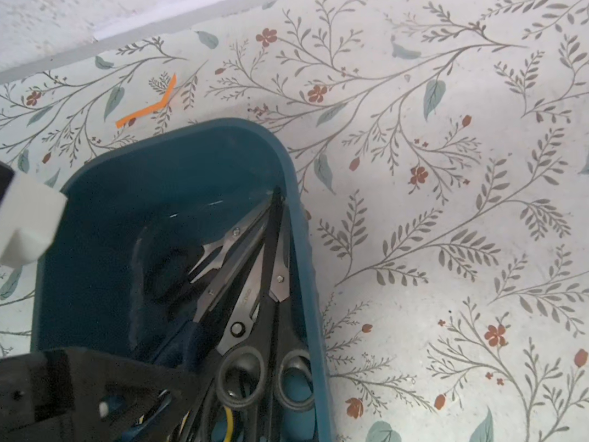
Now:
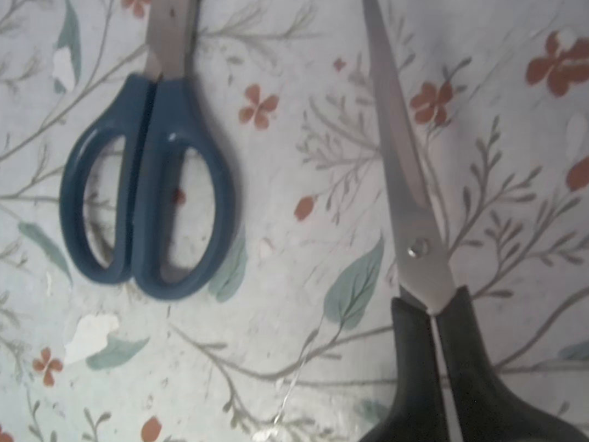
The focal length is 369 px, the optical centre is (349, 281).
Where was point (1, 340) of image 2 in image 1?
out of view
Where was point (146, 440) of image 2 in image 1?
out of view
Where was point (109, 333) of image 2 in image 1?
out of view
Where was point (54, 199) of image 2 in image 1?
out of view
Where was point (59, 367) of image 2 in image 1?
out of view
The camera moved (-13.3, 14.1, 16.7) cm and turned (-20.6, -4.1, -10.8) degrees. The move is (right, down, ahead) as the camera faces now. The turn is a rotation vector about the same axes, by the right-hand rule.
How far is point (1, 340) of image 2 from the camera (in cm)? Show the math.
In image 1: out of view, so can't triangulate
Depth ≈ 16.1 cm
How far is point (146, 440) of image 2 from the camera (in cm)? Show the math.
In image 1: out of view, so can't triangulate
Depth ≈ 14.6 cm
